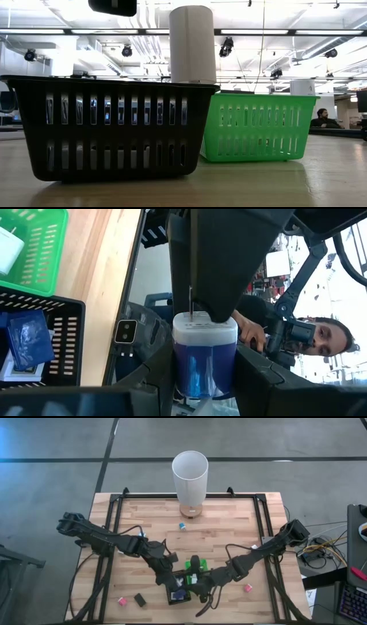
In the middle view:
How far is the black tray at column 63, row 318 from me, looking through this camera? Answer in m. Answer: Roughly 0.242 m.
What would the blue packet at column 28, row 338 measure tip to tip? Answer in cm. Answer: Roughly 6.2 cm.
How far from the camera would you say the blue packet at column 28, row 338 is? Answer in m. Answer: Roughly 0.201 m.
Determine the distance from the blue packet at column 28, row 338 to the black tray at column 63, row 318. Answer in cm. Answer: Roughly 4.8 cm.
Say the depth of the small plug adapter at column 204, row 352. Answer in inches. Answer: Roughly 3.1 in.
